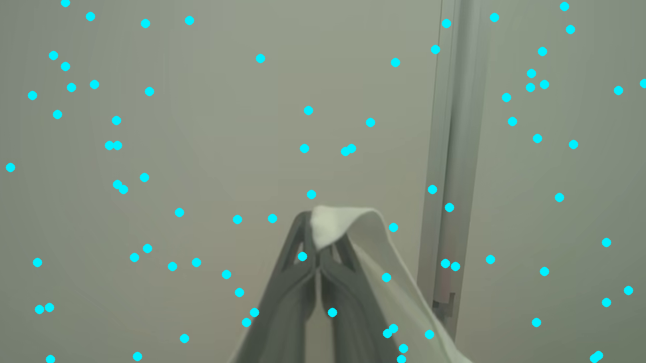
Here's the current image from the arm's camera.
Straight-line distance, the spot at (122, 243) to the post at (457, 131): 40.4 centimeters.
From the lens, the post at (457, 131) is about 42.5 centimeters away.
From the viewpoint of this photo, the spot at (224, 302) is 33.5 centimeters away.
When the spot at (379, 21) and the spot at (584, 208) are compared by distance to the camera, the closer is the spot at (379, 21).
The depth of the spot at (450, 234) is 42.7 centimeters.
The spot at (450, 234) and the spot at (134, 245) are 37.1 centimeters apart.
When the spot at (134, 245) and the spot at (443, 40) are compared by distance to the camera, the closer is the spot at (134, 245).
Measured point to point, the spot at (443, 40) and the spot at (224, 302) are 39.2 centimeters apart.
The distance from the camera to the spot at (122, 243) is 30.6 centimeters.
